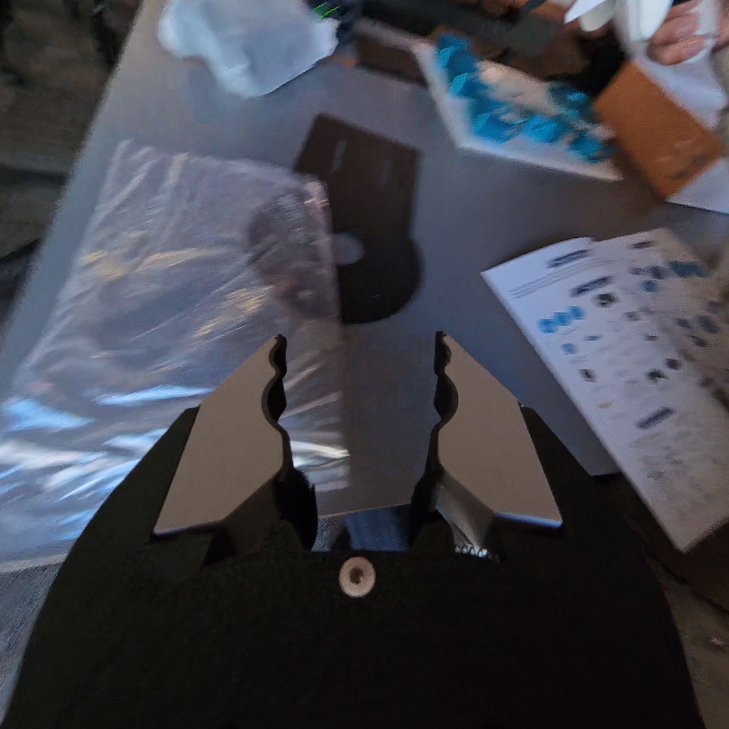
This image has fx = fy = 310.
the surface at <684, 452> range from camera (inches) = 11.0
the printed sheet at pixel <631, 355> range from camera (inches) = 12.4
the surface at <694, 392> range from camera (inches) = 12.6
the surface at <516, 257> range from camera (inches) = 13.6
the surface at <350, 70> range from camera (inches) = 17.0
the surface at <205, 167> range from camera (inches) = 10.9
